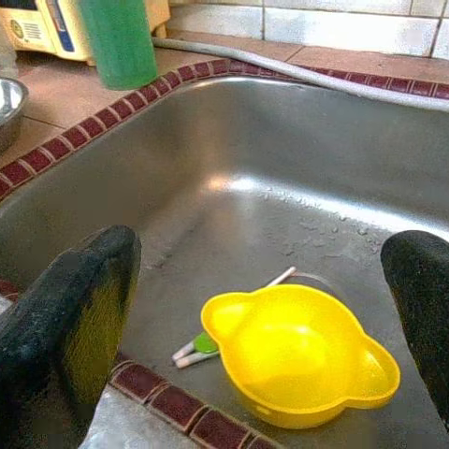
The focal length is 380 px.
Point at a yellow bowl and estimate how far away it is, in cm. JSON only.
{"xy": [297, 352], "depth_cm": 28.8}
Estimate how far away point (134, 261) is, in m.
0.095
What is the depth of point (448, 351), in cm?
7.2
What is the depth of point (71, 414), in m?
0.065
